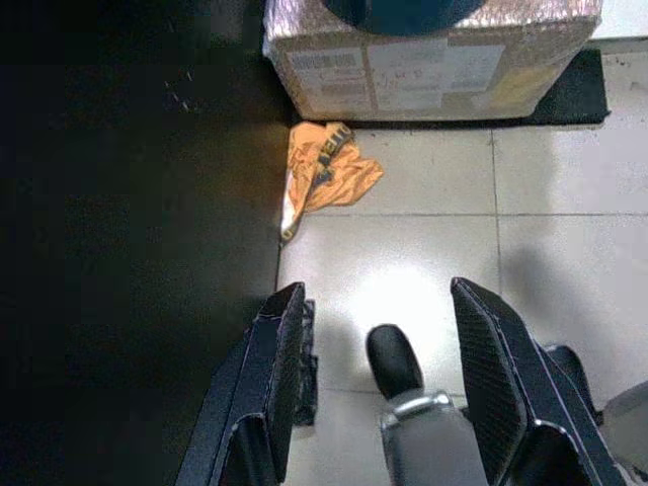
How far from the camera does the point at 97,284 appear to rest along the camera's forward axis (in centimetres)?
25.5

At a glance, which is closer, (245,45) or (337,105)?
(245,45)

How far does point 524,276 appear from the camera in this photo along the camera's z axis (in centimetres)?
65.9

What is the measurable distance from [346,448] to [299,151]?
1.572 feet

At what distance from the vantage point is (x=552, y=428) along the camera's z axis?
0.221 ft

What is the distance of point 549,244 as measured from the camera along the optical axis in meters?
0.67

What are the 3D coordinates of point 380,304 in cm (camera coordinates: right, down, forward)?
(8.4, 10.5, 67.2)

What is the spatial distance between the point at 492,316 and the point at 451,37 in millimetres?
479

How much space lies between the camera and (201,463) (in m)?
0.06

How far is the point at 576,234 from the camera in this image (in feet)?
2.18

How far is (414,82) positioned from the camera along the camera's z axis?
0.57m

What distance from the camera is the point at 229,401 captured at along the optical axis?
0.07 metres

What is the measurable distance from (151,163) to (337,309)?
43.6cm

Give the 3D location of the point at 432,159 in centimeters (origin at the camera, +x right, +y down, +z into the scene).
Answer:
(17.9, -13.8, 71.0)

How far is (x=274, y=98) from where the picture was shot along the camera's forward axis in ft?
1.97

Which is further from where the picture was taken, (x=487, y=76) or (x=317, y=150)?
(x=317, y=150)

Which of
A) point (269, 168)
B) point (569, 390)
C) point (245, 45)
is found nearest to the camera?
point (569, 390)

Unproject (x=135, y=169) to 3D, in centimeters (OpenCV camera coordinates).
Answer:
(-13.4, -4.9, 28.4)

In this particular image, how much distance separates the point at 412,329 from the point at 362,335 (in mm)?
80

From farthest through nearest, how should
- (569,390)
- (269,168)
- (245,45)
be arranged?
(269,168) > (245,45) > (569,390)

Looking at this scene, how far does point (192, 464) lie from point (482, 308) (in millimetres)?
66

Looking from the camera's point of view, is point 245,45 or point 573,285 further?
point 573,285

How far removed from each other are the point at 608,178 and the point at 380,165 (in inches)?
14.76
